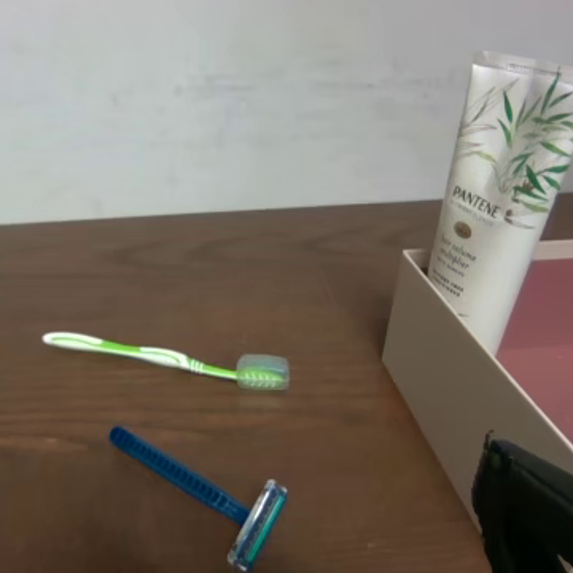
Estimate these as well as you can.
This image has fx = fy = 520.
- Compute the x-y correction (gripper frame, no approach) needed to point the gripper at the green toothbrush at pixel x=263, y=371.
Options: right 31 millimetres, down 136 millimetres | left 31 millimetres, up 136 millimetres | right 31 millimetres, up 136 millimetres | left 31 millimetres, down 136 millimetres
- right 31 millimetres, down 136 millimetres
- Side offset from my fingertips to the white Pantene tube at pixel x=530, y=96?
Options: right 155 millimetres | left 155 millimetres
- right 155 millimetres
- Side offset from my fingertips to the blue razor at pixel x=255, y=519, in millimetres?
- right 19 millimetres
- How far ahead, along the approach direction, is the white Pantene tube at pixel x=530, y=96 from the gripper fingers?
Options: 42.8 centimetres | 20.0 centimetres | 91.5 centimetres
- 20.0 centimetres
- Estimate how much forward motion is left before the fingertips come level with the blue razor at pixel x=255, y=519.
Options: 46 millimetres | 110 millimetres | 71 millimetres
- 110 millimetres
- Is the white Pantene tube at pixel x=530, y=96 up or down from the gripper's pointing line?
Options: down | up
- up
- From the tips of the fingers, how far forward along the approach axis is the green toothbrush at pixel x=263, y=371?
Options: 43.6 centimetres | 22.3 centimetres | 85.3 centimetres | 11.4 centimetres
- 22.3 centimetres
